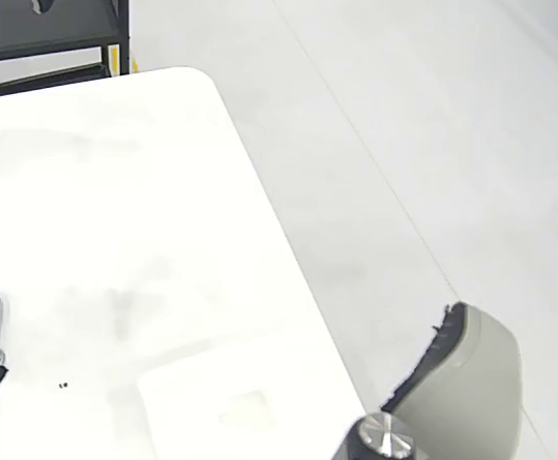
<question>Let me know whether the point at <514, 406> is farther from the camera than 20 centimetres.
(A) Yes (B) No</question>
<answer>(B) No</answer>
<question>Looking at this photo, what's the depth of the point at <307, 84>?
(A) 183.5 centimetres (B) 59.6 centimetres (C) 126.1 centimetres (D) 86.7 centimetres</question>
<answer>(A) 183.5 centimetres</answer>
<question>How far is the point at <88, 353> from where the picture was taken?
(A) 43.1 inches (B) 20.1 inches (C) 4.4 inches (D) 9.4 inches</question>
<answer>(B) 20.1 inches</answer>
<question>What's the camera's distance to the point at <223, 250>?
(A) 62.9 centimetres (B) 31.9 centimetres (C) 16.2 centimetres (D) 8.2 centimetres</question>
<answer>(A) 62.9 centimetres</answer>
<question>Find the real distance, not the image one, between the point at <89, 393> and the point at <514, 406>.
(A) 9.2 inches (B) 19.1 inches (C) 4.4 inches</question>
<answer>(B) 19.1 inches</answer>
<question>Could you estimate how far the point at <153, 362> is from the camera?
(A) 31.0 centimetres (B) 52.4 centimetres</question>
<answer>(B) 52.4 centimetres</answer>
